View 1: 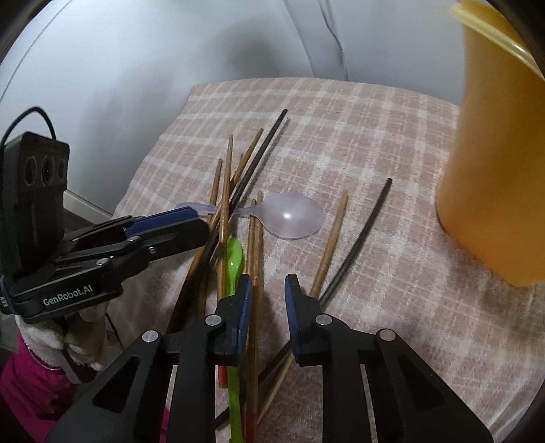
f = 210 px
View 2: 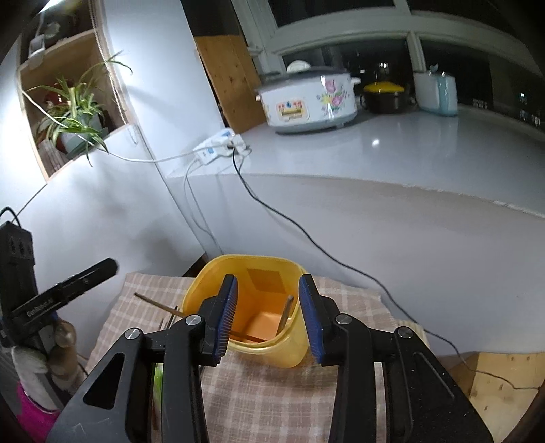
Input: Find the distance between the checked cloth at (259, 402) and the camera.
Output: 21.6 cm.
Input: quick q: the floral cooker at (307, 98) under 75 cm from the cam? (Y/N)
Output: Y.
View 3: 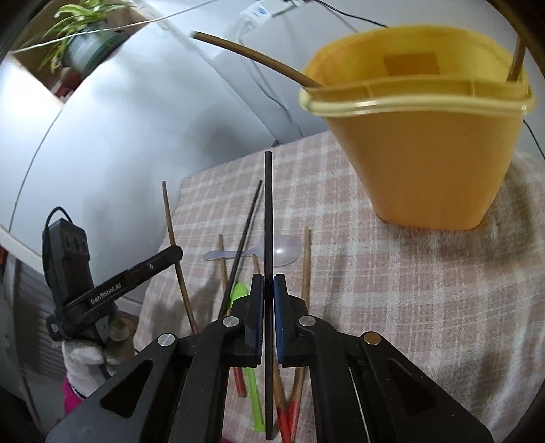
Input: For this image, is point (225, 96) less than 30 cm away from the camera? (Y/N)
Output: N.
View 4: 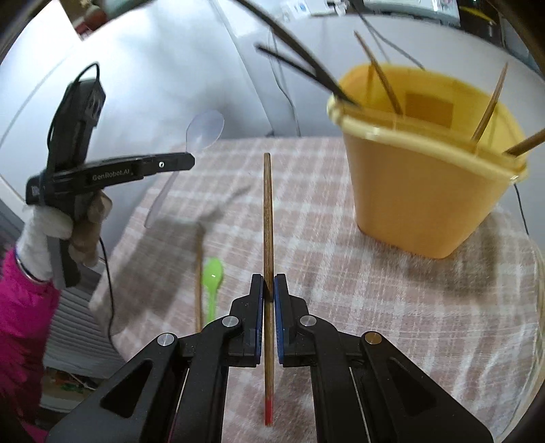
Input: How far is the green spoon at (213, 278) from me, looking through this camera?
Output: 22.7 cm.
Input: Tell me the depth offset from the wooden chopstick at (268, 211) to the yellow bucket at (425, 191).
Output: -4.8 cm.
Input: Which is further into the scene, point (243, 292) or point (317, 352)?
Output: Point (243, 292).
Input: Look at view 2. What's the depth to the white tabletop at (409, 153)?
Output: 27.3 cm.
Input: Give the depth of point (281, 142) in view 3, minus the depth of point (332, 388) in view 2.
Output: 39.8 cm.
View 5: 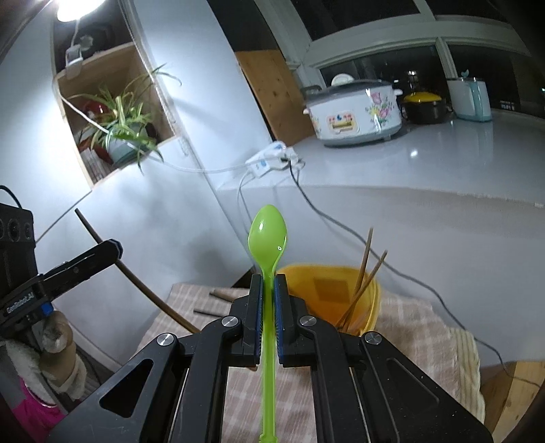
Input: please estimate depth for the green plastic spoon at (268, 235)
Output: 13.2 cm.
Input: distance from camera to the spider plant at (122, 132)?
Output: 29.7 cm.
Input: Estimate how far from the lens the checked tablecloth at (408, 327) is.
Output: 24.7 cm.
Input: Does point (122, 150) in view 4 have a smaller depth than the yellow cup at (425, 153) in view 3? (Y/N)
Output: N.
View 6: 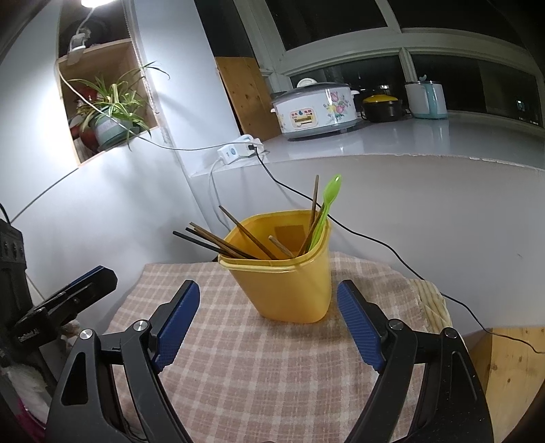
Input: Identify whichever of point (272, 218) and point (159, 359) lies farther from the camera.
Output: Point (272, 218).
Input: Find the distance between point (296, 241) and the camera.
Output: 32.9 cm.
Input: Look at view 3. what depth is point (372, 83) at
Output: 6.1 cm.
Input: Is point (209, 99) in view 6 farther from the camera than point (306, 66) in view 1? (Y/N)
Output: Y.
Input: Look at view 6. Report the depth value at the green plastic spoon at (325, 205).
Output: 23.6 cm.
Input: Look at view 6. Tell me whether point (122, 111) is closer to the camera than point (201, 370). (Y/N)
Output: N.
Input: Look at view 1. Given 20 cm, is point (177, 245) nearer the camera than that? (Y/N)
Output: Y.
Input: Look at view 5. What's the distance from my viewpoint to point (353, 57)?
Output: 67.1 cm.
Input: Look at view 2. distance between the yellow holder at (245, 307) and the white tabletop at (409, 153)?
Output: 37.0 cm.
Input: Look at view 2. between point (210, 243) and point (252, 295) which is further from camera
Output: Point (210, 243).
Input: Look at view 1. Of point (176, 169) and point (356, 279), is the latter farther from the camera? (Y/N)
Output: N.
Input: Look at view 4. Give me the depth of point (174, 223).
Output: 30.4 cm.
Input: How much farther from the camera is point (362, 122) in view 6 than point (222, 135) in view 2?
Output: 19.6 cm.
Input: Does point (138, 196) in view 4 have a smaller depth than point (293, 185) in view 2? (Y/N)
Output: N.
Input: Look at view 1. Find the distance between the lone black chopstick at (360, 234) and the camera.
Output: 13.1 cm.
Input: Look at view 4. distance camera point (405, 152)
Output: 8.6 cm.
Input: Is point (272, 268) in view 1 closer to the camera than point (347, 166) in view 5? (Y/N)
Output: Y.
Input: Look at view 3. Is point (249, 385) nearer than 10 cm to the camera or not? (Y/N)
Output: N.
